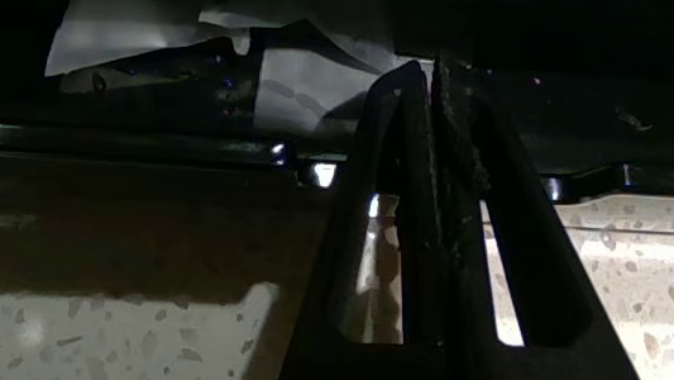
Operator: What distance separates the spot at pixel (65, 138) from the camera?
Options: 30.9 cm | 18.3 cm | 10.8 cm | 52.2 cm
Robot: 10.8 cm
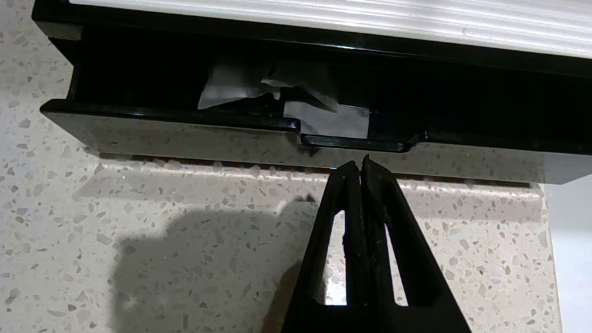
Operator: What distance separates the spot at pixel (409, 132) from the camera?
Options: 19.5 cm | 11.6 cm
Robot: 19.5 cm
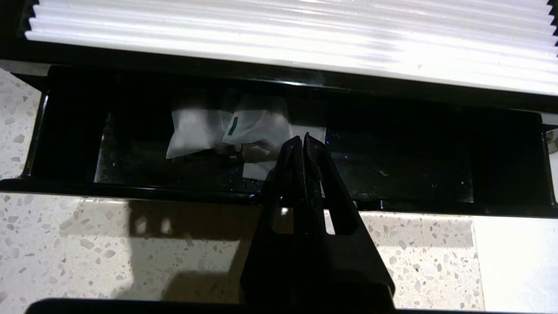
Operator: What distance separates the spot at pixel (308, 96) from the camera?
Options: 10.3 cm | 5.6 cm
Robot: 10.3 cm
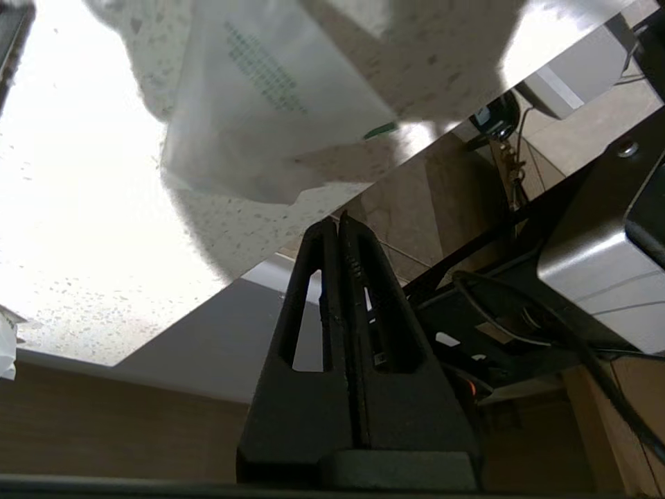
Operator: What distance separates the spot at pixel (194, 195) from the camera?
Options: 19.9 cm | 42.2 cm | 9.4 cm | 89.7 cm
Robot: 19.9 cm
